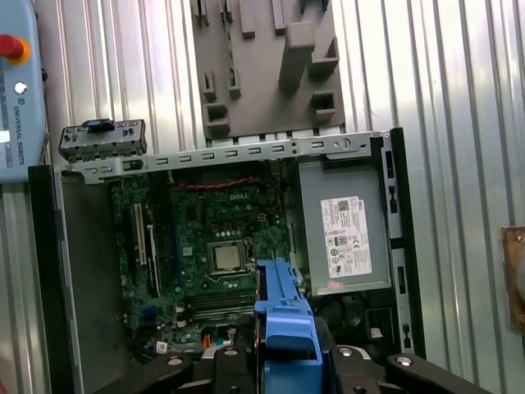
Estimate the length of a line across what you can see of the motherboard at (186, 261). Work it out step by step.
Actual size ≈ 23.9 cm
Opposite edges: (119, 268), (288, 253)
Apparent size = √((288 - 119)² + (268 - 253)²) = 170 px
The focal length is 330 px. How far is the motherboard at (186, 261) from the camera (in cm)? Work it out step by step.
Depth = focal length · actual size / apparent size = 330 · 23.9 / 170 = 46.4 cm
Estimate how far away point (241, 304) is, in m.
0.457
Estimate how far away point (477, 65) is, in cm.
48.2
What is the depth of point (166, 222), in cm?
42.5
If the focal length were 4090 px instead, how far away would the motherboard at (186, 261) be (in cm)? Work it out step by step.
Depth = focal length · actual size / apparent size = 4090 · 23.9 / 170 = 575.0 cm
